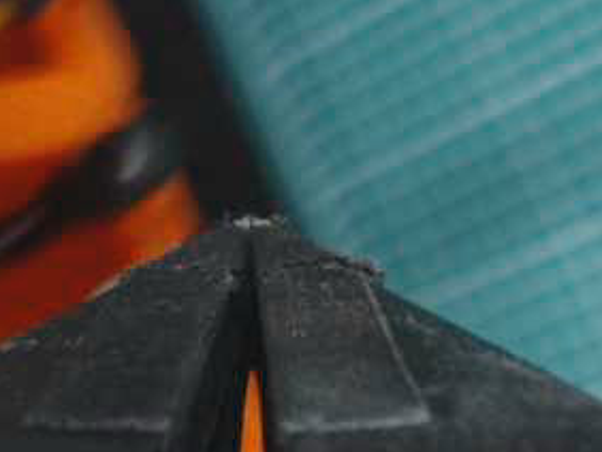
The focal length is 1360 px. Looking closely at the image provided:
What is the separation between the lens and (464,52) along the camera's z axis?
45.5 centimetres

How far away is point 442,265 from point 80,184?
0.175 m

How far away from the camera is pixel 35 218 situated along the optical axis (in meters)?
0.338

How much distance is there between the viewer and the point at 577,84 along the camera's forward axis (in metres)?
0.436

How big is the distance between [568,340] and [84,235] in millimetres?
176

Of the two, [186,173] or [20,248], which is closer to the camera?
[20,248]

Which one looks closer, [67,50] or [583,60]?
[67,50]

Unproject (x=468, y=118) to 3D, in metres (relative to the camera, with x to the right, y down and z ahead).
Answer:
(0.056, -0.036, 0.456)

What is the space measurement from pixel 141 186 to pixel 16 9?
0.195ft

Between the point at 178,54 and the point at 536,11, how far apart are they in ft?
0.466

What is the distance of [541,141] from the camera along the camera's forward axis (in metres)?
0.443

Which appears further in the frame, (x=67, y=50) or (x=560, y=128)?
(x=560, y=128)

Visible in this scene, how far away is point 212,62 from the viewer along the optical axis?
506 millimetres

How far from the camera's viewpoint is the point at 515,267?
449 millimetres

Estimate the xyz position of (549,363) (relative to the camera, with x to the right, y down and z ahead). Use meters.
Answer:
(0.081, 0.045, 0.445)

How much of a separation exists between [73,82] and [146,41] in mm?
185

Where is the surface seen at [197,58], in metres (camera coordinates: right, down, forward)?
(-0.039, -0.063, 0.509)

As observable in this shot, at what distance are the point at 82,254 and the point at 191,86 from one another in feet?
0.566

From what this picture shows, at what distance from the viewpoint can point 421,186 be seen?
465mm

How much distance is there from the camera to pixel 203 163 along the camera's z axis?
1.672 ft

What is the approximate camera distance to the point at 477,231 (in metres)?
0.455
